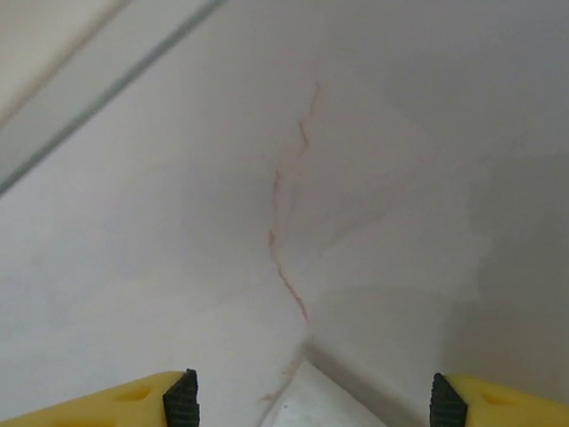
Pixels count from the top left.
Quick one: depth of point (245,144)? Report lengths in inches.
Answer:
4.8 inches
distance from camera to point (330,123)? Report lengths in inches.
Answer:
4.4 inches
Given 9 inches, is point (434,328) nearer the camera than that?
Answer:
yep
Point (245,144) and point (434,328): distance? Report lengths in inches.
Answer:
2.6 inches
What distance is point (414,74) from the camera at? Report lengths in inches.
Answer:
4.0 inches
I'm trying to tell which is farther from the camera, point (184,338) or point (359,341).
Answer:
point (184,338)
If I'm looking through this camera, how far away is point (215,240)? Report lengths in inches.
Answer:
5.0 inches
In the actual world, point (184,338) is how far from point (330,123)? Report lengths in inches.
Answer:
2.8 inches
